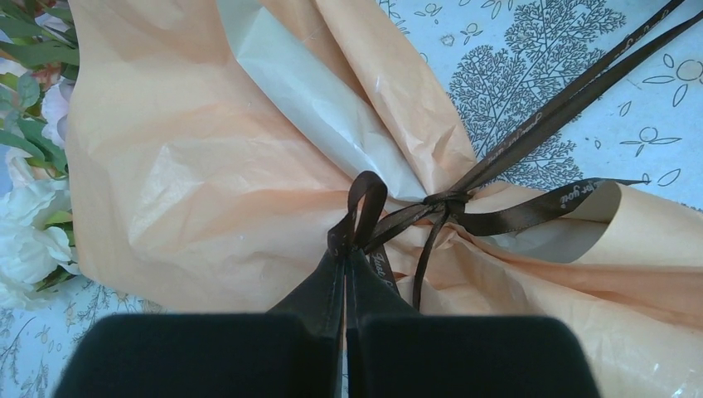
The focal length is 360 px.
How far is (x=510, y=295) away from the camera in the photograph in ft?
0.40

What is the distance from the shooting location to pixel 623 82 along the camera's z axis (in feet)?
0.54

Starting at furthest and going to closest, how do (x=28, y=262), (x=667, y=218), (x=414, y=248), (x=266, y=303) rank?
1. (x=28, y=262)
2. (x=266, y=303)
3. (x=414, y=248)
4. (x=667, y=218)

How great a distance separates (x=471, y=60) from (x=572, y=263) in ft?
0.45

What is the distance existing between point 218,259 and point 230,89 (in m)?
0.09

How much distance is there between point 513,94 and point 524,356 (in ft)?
0.59

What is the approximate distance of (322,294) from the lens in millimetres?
89

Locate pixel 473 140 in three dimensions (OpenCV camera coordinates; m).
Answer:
(0.063, -0.033, 0.187)

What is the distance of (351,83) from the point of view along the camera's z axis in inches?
6.99

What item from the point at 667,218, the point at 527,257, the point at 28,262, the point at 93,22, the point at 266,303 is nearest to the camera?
the point at 667,218

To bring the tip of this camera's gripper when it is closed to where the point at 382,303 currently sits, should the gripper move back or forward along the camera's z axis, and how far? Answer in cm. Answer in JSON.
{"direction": "back", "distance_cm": 6.6}

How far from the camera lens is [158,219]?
0.603ft

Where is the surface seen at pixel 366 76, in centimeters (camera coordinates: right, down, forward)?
(0.6, -5.7, 16.2)

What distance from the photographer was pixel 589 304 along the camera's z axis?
10.8 cm

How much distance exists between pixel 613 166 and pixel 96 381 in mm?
195

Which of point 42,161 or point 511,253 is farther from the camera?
point 42,161

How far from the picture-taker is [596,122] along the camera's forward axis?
0.17 m

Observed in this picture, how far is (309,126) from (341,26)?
1.96 inches

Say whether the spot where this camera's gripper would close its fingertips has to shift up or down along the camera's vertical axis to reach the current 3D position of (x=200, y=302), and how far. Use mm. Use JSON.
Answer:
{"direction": "down", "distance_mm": 33}

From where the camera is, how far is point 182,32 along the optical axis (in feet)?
0.62

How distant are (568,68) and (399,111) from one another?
9.1cm

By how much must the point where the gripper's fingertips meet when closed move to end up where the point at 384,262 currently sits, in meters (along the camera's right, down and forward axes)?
(0.015, 0.007, 0.003)

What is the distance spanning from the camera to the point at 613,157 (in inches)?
6.37

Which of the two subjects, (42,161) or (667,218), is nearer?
(667,218)

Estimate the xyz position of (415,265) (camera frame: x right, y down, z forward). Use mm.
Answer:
(27, 27, 153)

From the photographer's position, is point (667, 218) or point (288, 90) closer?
point (667, 218)

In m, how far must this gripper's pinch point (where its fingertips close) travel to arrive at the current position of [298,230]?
0.03
